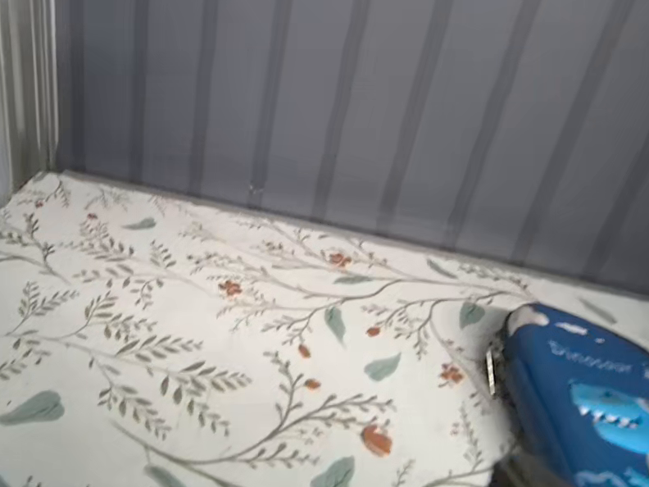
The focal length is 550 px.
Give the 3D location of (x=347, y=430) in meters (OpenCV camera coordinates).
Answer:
(0.008, 0.089, 0.305)

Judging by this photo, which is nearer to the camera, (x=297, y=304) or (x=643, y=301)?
(x=297, y=304)

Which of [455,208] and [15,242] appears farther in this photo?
[455,208]

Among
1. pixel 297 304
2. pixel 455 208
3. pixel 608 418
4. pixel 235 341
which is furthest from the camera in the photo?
pixel 455 208

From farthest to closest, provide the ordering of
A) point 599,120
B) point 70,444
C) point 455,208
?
point 455,208
point 599,120
point 70,444

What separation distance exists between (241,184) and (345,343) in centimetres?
18.3

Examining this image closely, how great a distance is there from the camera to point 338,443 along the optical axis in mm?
298

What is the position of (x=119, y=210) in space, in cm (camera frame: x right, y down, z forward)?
(-16.2, -2.4, 41.2)

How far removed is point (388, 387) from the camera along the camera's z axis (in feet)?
1.102

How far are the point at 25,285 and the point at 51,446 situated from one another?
11.4 cm

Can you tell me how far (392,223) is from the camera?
49.5 cm

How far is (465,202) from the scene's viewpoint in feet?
1.581

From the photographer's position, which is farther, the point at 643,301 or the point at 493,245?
the point at 493,245

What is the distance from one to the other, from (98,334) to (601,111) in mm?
380

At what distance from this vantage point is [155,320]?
0.331 meters

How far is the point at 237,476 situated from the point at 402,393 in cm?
10.9

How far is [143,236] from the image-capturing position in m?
0.392

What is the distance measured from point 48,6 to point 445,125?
12.96 inches

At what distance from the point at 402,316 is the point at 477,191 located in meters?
0.141

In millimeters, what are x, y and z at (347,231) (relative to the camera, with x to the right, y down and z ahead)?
(16, -12, 493)

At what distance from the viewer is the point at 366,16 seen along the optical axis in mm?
405

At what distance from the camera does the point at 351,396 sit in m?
0.325

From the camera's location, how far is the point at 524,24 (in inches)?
16.06
